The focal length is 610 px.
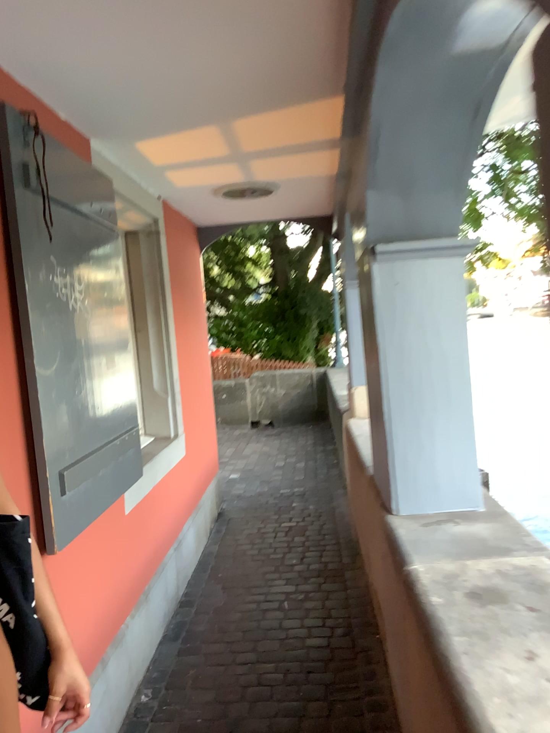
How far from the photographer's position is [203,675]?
7.99 ft

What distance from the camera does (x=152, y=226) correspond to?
3375 mm

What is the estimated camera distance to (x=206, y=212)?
426 cm

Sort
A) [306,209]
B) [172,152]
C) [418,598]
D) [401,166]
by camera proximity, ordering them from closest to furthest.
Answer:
[418,598] → [401,166] → [172,152] → [306,209]

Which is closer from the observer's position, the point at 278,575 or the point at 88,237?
the point at 88,237

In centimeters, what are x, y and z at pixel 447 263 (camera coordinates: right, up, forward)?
(57, 32, 202)

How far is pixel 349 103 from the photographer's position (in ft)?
5.78

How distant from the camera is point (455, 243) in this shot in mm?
2012

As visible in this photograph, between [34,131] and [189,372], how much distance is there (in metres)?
2.41

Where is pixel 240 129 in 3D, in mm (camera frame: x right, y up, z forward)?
(-134, 931, 2463)

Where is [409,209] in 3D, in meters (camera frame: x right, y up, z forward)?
(0.44, 0.48, 1.97)

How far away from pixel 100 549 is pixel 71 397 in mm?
619

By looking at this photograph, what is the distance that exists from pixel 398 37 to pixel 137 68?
88 cm

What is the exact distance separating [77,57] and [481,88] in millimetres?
1101

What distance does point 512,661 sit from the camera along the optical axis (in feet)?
3.88

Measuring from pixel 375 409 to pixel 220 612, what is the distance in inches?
52.0

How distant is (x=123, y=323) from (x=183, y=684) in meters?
1.46

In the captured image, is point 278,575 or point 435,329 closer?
point 435,329

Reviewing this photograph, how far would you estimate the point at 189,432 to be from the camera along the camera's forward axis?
386 cm

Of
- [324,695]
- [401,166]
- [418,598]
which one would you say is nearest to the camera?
[418,598]

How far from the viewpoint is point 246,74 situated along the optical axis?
192 centimetres

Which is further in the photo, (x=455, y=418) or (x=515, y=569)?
(x=455, y=418)

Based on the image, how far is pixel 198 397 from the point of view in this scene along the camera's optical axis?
13.8ft
